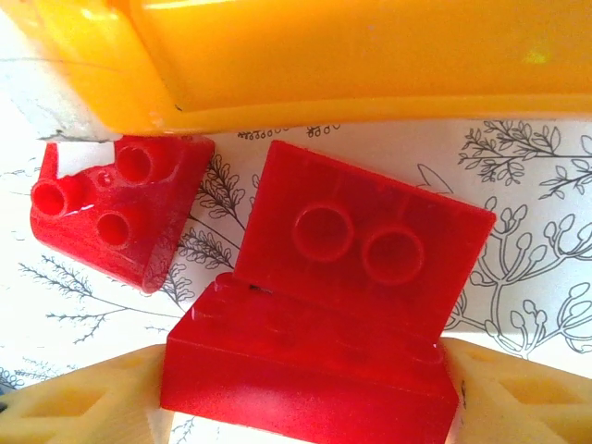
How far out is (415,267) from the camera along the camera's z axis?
0.075 meters

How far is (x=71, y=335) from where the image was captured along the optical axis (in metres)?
0.117

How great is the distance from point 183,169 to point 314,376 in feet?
0.177

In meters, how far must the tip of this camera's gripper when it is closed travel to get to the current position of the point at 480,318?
0.052

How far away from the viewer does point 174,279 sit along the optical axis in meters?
0.108

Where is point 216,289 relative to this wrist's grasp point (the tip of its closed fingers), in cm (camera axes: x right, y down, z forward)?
(-2.3, -1.7, 0.3)

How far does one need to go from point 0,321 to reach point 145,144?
9.3 cm

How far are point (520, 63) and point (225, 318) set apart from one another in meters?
0.075

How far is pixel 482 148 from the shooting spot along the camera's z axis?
0.091m

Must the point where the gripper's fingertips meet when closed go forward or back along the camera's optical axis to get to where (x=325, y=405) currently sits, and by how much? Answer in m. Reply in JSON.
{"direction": "back", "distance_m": 0.017}

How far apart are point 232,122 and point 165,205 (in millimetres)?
32

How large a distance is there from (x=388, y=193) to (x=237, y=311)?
4.6 centimetres

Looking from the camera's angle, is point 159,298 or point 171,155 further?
point 159,298

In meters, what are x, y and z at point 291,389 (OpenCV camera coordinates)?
(-0.001, 0.035, 0.076)

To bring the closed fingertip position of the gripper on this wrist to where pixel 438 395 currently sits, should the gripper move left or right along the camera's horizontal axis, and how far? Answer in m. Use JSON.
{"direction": "right", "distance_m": 0.028}

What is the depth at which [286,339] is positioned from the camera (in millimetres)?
81

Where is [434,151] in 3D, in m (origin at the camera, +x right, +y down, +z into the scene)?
(0.035, -0.018, 0.092)

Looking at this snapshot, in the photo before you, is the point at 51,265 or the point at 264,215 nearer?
the point at 264,215

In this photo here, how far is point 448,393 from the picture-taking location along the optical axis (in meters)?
0.076

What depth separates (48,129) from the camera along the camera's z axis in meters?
0.064

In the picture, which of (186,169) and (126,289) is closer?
(186,169)

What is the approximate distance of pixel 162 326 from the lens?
0.113 meters

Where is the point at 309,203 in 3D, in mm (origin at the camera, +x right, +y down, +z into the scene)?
(2, -4, 76)

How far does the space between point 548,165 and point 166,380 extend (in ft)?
0.344

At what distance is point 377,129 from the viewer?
9.2 cm
